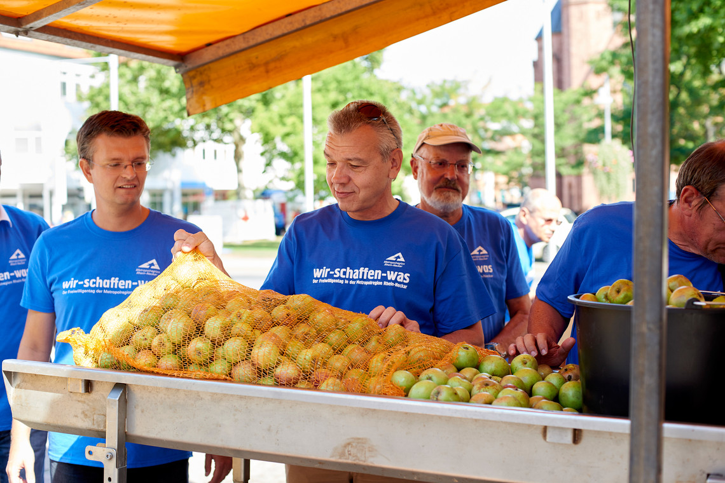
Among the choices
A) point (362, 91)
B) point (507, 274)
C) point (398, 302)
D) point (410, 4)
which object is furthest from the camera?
point (362, 91)

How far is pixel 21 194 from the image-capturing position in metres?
38.9

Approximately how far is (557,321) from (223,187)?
137 feet

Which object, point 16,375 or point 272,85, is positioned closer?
point 16,375

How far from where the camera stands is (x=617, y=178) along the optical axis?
124 ft

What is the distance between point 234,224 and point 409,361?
30414mm

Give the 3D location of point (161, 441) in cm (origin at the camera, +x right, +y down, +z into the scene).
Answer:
(-63, 63, 204)

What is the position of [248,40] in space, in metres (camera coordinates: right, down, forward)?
(-0.68, -1.20, 3.89)

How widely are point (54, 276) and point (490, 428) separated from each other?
230 centimetres

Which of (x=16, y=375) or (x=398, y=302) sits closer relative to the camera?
(x=16, y=375)

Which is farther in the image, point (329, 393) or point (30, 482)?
point (30, 482)

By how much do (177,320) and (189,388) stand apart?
0.38 meters

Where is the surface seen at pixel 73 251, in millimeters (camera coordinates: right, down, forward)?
(-1383, 50, 3104)

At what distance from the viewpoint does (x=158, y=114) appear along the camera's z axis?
27359 mm

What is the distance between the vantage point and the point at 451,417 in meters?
1.70

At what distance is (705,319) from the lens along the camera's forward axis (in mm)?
1595

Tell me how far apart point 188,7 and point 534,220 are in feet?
11.3

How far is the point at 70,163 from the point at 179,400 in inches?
1462

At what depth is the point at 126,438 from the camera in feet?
6.82

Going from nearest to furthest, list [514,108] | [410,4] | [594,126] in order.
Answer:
[410,4]
[514,108]
[594,126]

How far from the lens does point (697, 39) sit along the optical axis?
13430mm

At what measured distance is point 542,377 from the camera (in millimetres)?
2248

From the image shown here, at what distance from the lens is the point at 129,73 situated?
27781 mm
